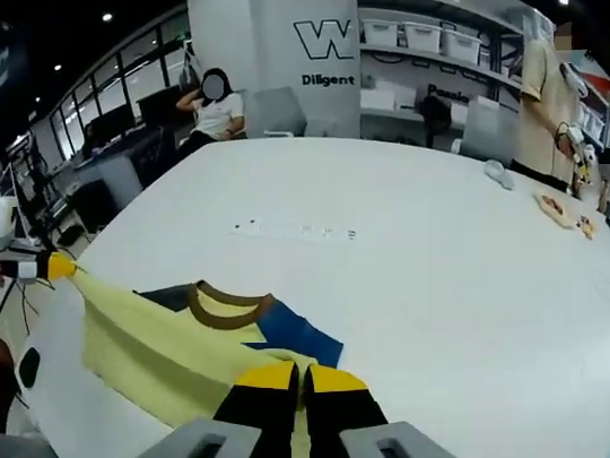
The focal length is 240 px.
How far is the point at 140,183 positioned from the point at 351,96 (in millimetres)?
2201

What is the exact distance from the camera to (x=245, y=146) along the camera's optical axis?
0.896 m

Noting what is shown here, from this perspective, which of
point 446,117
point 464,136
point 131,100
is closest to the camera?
point 464,136

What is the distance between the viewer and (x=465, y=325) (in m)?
0.265

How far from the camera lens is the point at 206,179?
2.233ft

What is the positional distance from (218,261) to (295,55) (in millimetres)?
2444

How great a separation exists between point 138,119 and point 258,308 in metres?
3.997

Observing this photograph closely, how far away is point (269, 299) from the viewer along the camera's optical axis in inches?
12.73

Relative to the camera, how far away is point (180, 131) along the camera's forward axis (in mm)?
2010

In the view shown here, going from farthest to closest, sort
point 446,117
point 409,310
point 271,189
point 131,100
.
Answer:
1. point 131,100
2. point 446,117
3. point 271,189
4. point 409,310

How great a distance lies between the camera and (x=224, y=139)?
5.072 ft

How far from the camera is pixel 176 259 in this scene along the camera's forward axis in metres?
0.408

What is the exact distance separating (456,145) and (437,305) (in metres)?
1.447

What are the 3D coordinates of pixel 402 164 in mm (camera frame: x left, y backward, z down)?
(-303, -680, -205)

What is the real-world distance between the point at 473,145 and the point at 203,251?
186.6cm

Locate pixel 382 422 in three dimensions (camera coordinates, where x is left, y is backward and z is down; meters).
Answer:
(-0.026, -0.055, 0.062)

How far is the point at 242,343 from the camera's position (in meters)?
0.272

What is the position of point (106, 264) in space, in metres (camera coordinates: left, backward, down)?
(0.466, -0.412, 0.068)

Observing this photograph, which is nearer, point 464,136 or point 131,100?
point 464,136

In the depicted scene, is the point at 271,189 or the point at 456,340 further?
the point at 271,189

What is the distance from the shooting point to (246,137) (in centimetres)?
175.5

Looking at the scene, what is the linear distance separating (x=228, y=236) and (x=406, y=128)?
215.5 centimetres

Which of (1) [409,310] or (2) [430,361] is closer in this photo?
(2) [430,361]
